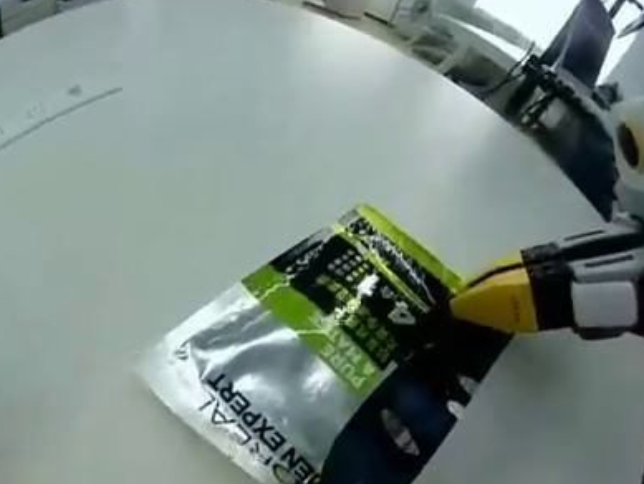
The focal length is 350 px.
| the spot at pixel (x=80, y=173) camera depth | 18.5 centimeters |
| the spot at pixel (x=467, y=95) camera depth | 48.2 centimeters |
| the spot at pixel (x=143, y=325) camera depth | 13.6 centimeters |
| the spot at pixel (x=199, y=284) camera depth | 15.6 centimeters |
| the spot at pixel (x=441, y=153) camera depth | 30.6 centimeters |
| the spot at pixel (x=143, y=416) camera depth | 11.1 centimeters |
